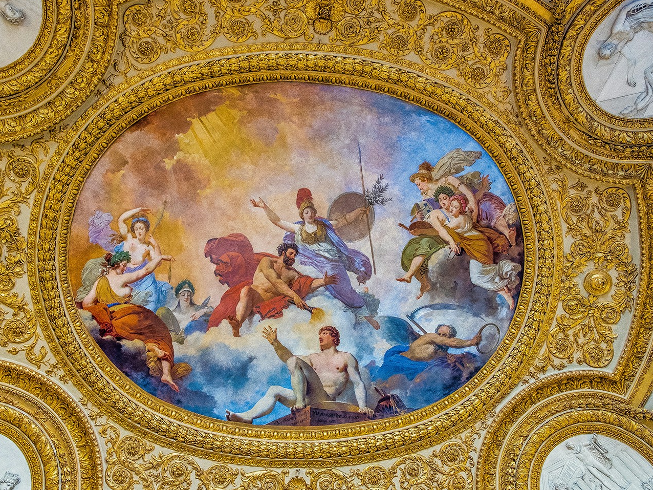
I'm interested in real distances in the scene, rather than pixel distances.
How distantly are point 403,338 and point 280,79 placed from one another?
17.7ft

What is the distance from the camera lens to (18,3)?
956 centimetres

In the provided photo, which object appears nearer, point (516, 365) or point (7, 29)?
point (7, 29)

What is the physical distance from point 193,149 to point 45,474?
244 inches

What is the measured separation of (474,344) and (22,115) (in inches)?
354

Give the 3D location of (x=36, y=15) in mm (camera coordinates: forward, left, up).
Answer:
(9676, 4512, 3569)

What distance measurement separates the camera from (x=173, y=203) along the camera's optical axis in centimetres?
1193

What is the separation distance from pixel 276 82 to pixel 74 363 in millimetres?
6160

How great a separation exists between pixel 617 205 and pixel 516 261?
1991mm

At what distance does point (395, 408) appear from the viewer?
12.1 metres

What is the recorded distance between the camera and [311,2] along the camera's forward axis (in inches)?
412

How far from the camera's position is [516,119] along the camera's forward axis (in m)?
11.3

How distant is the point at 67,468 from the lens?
10.6 m

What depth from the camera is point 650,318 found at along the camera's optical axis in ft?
37.4

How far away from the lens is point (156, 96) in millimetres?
10817

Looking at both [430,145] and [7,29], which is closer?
[7,29]

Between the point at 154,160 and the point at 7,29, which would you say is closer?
the point at 7,29

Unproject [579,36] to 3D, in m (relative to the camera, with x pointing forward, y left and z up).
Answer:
(10.42, -4.06, 3.35)

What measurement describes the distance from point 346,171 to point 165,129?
349 cm

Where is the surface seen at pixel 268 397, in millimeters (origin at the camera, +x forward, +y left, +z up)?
(12131, 1111, -2925)

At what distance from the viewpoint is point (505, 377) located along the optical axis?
11702 mm
